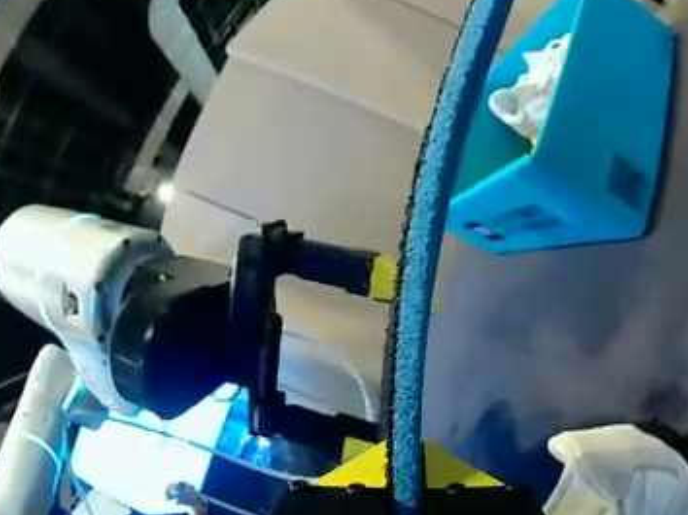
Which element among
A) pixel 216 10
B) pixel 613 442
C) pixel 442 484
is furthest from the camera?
pixel 216 10

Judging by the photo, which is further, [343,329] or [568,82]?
[343,329]

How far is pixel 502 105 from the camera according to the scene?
58.2 centimetres

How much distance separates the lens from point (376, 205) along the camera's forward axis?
1.818m

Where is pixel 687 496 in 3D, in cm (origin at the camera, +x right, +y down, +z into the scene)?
(17.4, 12.3, 12.8)

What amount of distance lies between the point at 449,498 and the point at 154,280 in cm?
21.7

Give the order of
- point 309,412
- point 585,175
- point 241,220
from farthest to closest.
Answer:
point 241,220 → point 585,175 → point 309,412

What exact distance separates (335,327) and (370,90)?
1104mm

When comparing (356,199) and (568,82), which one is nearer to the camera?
(568,82)

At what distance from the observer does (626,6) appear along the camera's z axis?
1.062 feet

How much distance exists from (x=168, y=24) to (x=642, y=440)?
217.86 inches

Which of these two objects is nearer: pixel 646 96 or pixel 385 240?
pixel 646 96

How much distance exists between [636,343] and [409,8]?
2208 mm

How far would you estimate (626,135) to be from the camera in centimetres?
31.0

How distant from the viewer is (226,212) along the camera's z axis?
1899 millimetres

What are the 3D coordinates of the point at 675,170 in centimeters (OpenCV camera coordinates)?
(30.8, -9.3, 28.9)

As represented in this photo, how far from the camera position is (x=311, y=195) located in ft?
6.041

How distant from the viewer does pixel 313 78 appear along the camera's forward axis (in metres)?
1.735

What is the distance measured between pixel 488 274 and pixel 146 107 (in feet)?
18.106

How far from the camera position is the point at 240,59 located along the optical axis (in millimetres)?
1761

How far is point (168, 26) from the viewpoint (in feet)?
13.673

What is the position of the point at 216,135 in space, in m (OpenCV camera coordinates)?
(-0.618, -0.584, 1.835)

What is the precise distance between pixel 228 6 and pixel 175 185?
4268mm
